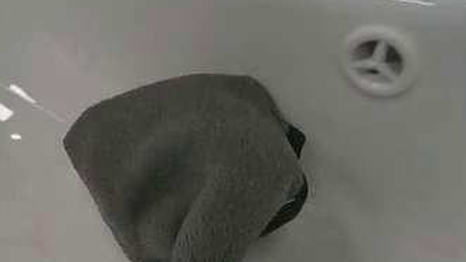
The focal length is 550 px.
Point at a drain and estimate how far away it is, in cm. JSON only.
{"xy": [377, 58], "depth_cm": 20.0}
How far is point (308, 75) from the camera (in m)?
0.219
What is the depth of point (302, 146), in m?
0.236
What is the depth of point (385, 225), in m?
0.233
